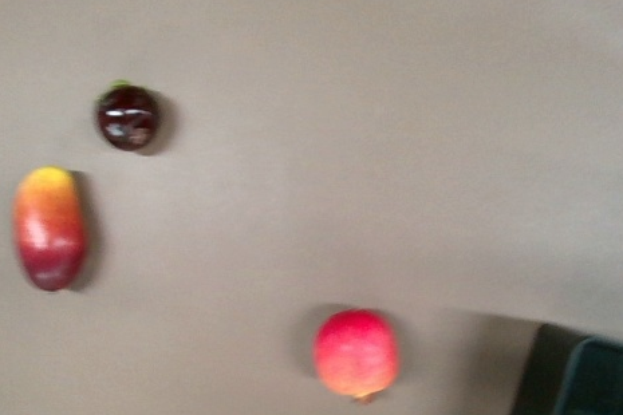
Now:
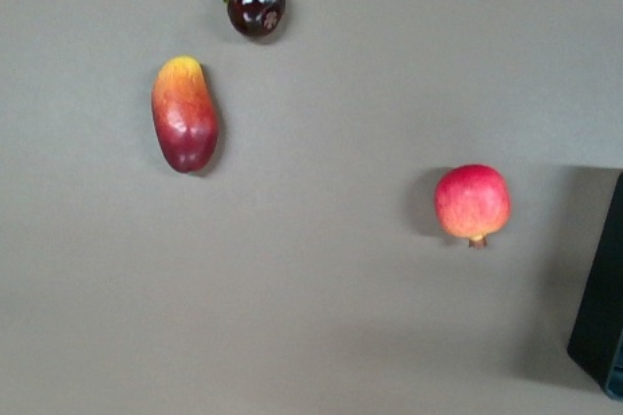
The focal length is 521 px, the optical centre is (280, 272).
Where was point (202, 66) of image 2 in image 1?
[77, 175]
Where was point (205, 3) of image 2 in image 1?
[87, 106]
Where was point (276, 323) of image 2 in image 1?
out of view
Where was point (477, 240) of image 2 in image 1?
[361, 397]
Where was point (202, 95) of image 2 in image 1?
[67, 210]
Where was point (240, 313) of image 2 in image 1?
out of view
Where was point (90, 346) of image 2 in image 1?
out of view
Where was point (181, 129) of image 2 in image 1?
[40, 246]
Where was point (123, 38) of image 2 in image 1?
[0, 137]
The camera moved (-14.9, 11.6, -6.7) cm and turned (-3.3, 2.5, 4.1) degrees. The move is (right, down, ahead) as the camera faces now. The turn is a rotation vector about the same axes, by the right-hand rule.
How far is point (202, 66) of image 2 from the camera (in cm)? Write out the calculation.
Same point in image 1: (77, 175)
Lens distortion: small
With the camera's turn undone = (77, 175) rotated by (3.3, -2.5, -4.1) degrees = (40, 158)
Parallax in x = 40 - 202 = -162 px
Pixels from centre = 40 - 280 = -240 px
Depth = (focal length · move right - pixels from centre · move ahead) / parallax = (521 · (-14.9) - (-240) · (-6.7)) / (-162) = (-7762.9 - 1608) / (-162) = -9370.9 / (-162) = 57.8 cm
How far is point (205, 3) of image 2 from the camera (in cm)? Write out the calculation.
Same point in image 1: (87, 106)
Lens distortion: small
With the camera's turn undone = (87, 106) rotated by (3.3, -2.5, -4.1) degrees = (44, 85)
Parallax in x = 44 - 205 = -161 px
Pixels from centre = 44 - 280 = -236 px
Depth = (focal length · move right - pixels from centre · move ahead) / parallax = (521 · (-14.9) - (-236) · (-6.7)) / (-161) = (-7762.9 - 1581.2) / (-161) = -9344.1 / (-161) = 58.0 cm
